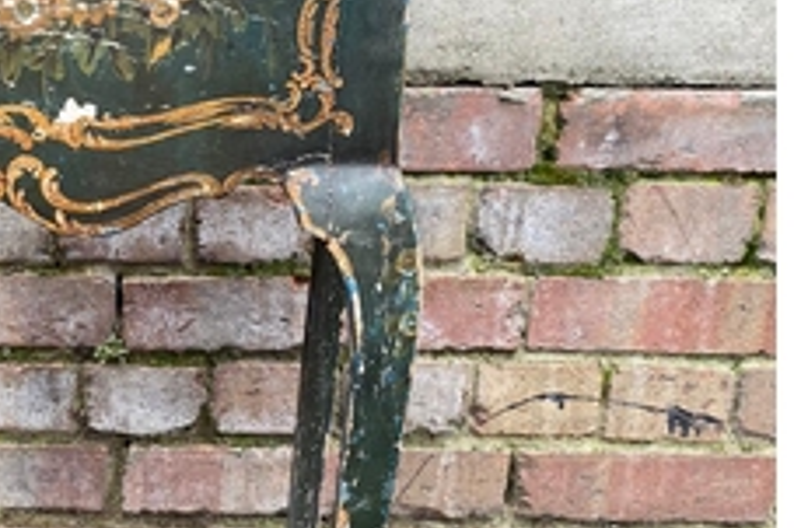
Give me a length estimate for the red brick near (645,487). Report lengths in metres. Number only. 0.22
Give me the range from the camera to the tapered cabinet leg near (358,501). Report lengths in metres. Number only. 1.23
Who's farther from the camera here, the antique wooden cabinet near (92,89) or the red brick near (645,487)? red brick
